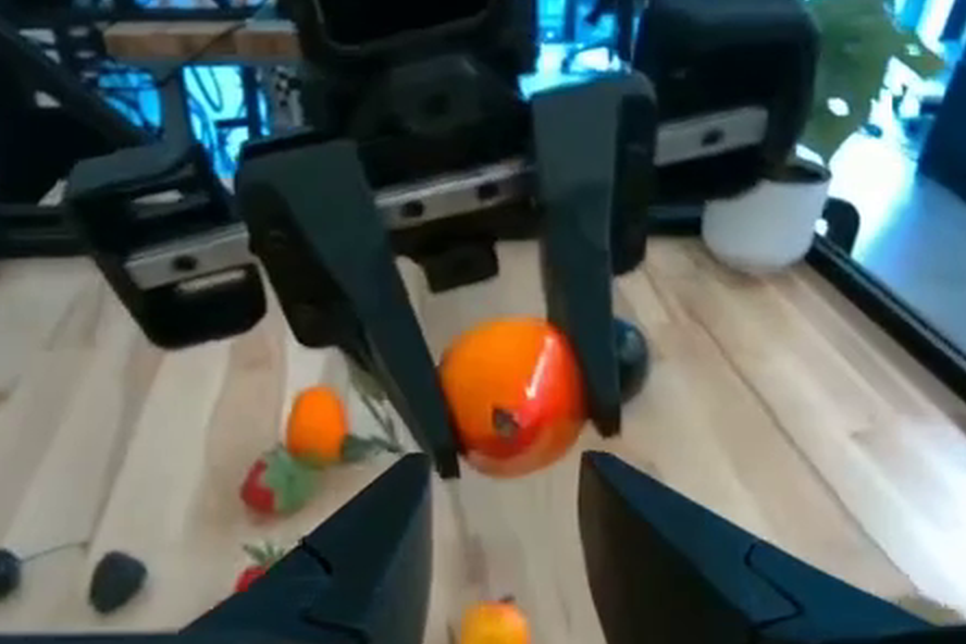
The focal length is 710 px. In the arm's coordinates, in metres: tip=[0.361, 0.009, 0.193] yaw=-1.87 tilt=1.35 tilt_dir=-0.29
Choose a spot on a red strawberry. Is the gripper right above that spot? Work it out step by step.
Red strawberry: pixel (279, 481)
Going straight down, the gripper lands: below the image
Offset right in the image ≈ -0.106 m
Offset up in the image ≈ 0.193 m
Image right, in the arm's axes = (cos(yaw), sin(yaw)) = (cos(-1.87), sin(-1.87)) = (-0.295, -0.956)
Image up, in the arm's axes = (-sin(yaw), cos(yaw)) = (0.956, -0.295)
Move = offset right * image right + offset up * image up = -0.106 * (-0.295, -0.956) + 0.193 * (0.956, -0.295) = (0.216, 0.044) m
New position = tip + move = (0.361, 0.009) + (0.216, 0.044) = (0.577, 0.053) m
Distance to move = sqrt(0.216^2 + 0.044^2) = 0.220 m
Lined up (within 0.02 m)? 0.220 >= 0.02, so no
